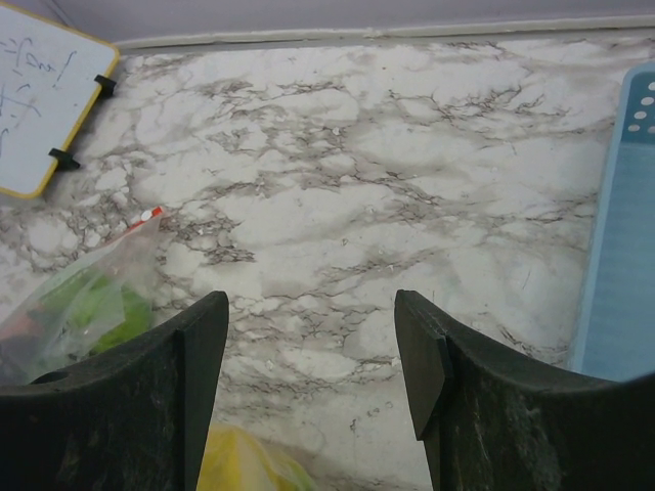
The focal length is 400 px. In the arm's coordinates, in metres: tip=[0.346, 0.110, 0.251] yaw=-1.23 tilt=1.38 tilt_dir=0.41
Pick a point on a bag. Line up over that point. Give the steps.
Bag: at (92, 307)
Spot straight below the gripper: (401, 389)
Gap right in the image: about -0.285 m
Gap up in the image: about 0.081 m
Image right, in the arm's axes = (cos(yaw), sin(yaw)) = (cos(-1.23), sin(-1.23)) = (0.334, -0.942)
Image up, in the arm's axes = (-sin(yaw), cos(yaw)) = (0.942, 0.334)
Move = gap right * image right + gap up * image up = -0.285 * (0.334, -0.942) + 0.081 * (0.942, 0.334) = (-0.019, 0.296) m
Goal = tip + move = (0.346, 0.110) + (-0.019, 0.296) = (0.327, 0.406) m
Distance to move = sqrt((-0.019)^2 + 0.296^2) = 0.297 m
Lined up to begin with (within 0.02 m)? 0.297 >= 0.02, so no
